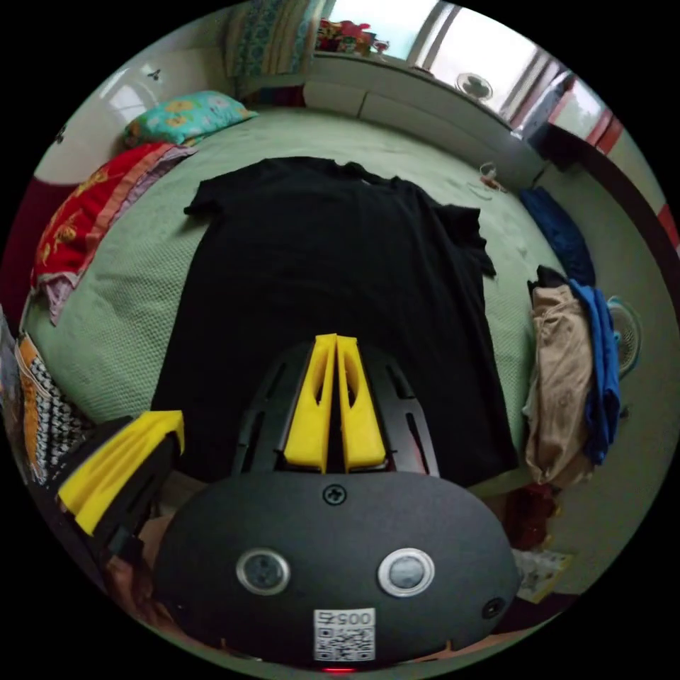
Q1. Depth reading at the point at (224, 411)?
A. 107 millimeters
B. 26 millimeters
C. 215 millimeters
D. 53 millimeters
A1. C. 215 millimeters

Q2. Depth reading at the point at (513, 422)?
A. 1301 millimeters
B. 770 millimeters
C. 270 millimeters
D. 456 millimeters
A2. C. 270 millimeters

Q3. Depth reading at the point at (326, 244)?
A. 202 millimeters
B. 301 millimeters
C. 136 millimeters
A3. B. 301 millimeters

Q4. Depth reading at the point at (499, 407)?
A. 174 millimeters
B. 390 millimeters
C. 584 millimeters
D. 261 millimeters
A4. D. 261 millimeters

